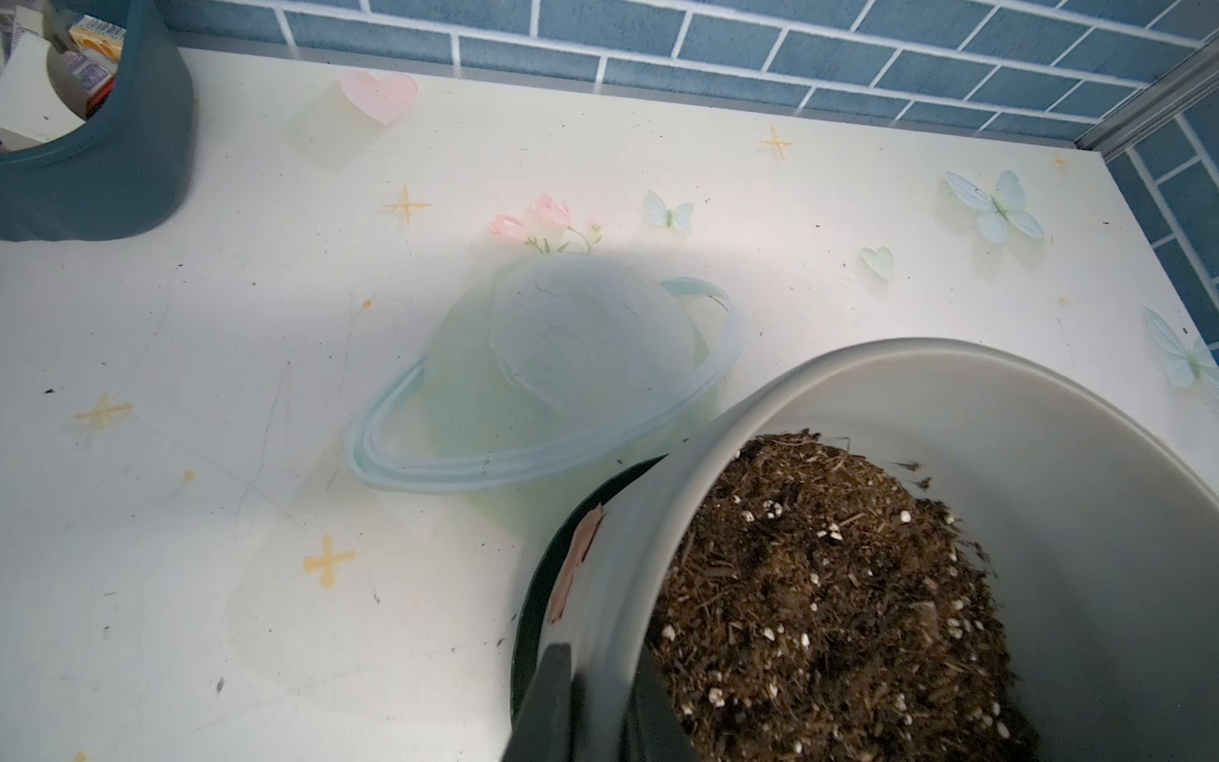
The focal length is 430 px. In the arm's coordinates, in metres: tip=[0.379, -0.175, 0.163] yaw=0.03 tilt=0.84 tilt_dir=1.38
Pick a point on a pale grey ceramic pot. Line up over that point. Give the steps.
Pale grey ceramic pot: at (1089, 514)
Spot straight below the gripper: (596, 649)
Offset right in the image ≈ 0.157 m
Offset up in the image ≈ 0.031 m
Image right, in the arm's axes = (cos(yaw), sin(yaw)) = (cos(0.03), sin(0.03)) = (1.000, 0.030)
Image up, in the arm's axes = (-sin(yaw), cos(yaw)) = (-0.030, 1.000)
Move = offset right * image right + offset up * image up = 0.157 * (1.000, 0.030) + 0.031 * (-0.030, 1.000) = (0.156, 0.036) m
Target = tip + move = (0.379, -0.175) + (0.156, 0.036) = (0.535, -0.139) m
Length of the move = sqrt(0.156^2 + 0.036^2) = 0.160 m
Lined up before the move (within 0.02 m)? 0.160 >= 0.02, so no
